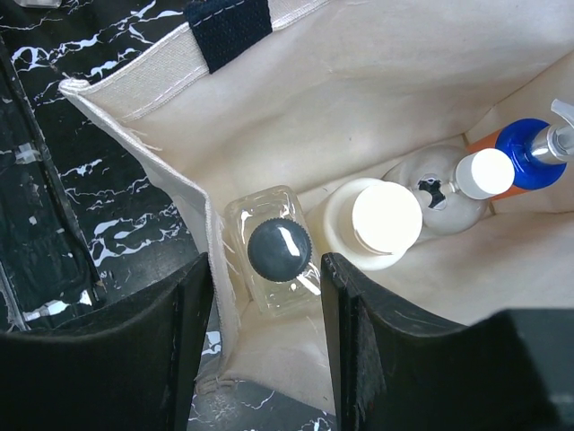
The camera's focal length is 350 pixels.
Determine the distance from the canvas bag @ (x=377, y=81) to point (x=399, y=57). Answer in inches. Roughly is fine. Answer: It comes to 1 in.
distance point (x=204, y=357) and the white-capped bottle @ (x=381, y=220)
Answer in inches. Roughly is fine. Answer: About 9 in.
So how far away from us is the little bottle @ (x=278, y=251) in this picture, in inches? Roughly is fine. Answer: Roughly 7 in from the viewpoint.
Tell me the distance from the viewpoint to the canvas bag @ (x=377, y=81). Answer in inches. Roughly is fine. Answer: The camera is 10 in from the canvas bag @ (x=377, y=81).
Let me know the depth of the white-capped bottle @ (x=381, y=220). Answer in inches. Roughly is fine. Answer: 9 in or so.
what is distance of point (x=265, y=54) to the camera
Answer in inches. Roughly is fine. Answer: 7 in or so.
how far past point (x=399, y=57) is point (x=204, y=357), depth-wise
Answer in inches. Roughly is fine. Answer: The gap is 5 in.
